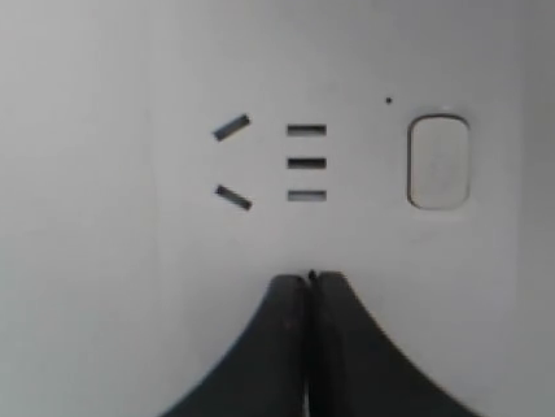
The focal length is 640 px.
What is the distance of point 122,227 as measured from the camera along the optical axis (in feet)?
0.51

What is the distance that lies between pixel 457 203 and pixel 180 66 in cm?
6.1

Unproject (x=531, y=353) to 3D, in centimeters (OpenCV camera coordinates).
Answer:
(6.0, 3.5, 15.3)

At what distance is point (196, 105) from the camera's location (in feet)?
0.41

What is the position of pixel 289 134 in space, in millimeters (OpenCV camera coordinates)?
(2, -15, 124)

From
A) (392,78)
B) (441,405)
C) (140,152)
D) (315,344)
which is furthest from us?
(140,152)

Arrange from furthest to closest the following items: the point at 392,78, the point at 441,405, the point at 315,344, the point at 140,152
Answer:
the point at 140,152 > the point at 392,78 > the point at 315,344 > the point at 441,405

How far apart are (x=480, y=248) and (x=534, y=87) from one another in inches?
1.60

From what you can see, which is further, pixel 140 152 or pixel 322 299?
pixel 140 152

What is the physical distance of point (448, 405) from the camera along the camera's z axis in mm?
74

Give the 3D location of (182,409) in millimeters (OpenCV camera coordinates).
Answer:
(-11, 22, 73)

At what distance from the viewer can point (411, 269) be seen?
12.8 centimetres

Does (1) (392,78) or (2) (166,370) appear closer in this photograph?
(1) (392,78)

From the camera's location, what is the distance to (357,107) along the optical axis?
0.12 metres

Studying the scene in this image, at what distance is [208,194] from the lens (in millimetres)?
130

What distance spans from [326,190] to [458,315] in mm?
37

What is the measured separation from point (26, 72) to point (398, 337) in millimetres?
103

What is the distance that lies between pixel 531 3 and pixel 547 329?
7.5cm

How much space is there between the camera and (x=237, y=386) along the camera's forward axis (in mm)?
78

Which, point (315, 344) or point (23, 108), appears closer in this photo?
point (315, 344)

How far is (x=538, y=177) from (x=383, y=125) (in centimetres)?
4.5

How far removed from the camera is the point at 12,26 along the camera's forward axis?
0.15m

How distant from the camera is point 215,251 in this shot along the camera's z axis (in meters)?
0.13
